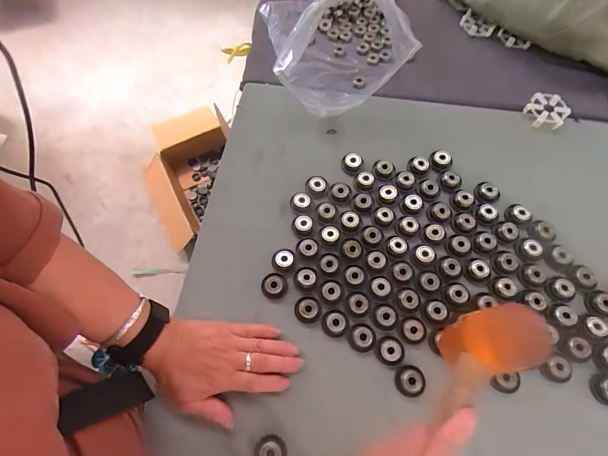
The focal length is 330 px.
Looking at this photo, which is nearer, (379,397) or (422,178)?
(379,397)

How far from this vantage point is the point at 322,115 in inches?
19.86

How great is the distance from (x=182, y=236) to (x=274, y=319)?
32.65 inches

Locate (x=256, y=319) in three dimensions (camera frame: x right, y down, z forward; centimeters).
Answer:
(-5.7, 11.1, 39.7)

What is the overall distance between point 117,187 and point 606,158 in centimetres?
144.9

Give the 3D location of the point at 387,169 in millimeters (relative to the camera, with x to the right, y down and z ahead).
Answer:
(117, -83, 461)

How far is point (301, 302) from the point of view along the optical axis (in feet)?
1.289

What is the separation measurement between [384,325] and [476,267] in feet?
0.456

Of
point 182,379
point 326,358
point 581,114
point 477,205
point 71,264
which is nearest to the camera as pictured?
point 71,264

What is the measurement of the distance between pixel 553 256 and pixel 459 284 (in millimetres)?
130

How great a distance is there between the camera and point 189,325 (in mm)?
371

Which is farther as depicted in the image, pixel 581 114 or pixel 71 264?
pixel 581 114

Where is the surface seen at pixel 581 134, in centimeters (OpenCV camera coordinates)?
(40.3, -13.6, 47.9)

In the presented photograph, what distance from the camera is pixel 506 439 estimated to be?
13.63 inches

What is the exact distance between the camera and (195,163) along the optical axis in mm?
1282

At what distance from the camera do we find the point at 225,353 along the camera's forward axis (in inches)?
14.00

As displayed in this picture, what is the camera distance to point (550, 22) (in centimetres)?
48.3

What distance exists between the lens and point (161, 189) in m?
1.232

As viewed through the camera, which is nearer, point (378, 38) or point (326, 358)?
point (326, 358)

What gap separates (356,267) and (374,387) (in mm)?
136

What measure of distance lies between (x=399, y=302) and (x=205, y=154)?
3.545 feet

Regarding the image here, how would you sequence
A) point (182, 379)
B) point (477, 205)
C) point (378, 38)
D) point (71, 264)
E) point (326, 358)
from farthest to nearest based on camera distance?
point (378, 38)
point (477, 205)
point (326, 358)
point (182, 379)
point (71, 264)

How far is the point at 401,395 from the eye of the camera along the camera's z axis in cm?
36.0
